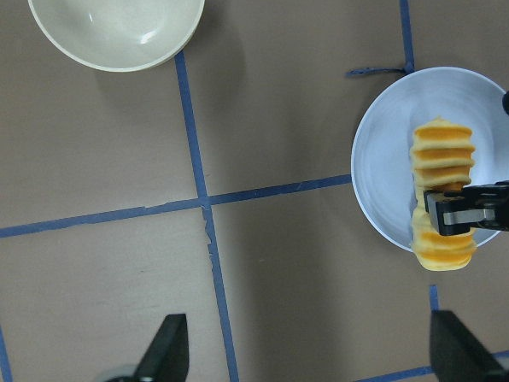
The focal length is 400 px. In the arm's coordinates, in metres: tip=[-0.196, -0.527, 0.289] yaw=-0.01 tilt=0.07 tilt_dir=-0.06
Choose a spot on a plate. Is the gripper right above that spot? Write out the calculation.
Plate: at (454, 93)
Going straight down, the gripper lands at: (269, 200)
Gap right in the image: about 0.212 m
Gap up in the image: about 0.120 m
Image right, in the arm's axes = (cos(yaw), sin(yaw)) = (cos(-0.01), sin(-0.01)) = (1.000, -0.010)
Image up, in the arm's axes = (-sin(yaw), cos(yaw)) = (0.010, 1.000)
Move = gap right * image right + gap up * image up = 0.212 * (1.000, -0.010) + 0.120 * (0.010, 1.000) = (0.213, 0.118) m
New position = tip + move = (-0.196, -0.527) + (0.213, 0.118) = (0.017, -0.409) m
Distance to move = sqrt(0.213^2 + 0.118^2) = 0.244 m
Lined up (within 0.02 m)? 0.244 >= 0.02, so no
